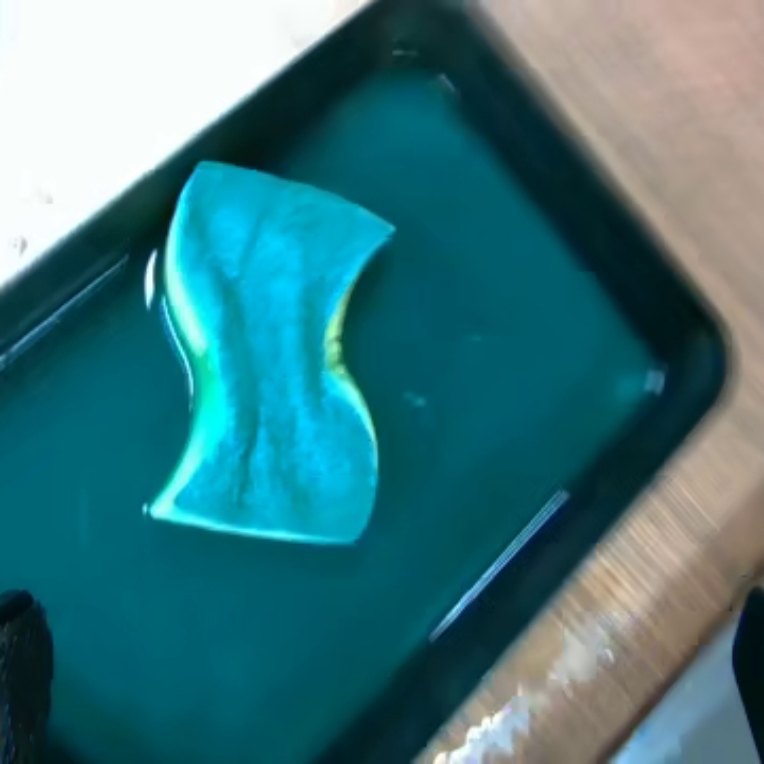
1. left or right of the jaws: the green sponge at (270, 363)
left
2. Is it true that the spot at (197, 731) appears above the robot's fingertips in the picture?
no
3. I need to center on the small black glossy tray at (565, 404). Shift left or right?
right
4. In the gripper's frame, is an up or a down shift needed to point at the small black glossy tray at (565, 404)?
down
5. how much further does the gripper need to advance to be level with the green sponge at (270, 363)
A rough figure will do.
roughly 12 centimeters
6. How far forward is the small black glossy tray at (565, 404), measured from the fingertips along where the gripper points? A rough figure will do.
roughly 17 centimeters
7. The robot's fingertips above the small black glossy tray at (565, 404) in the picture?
no
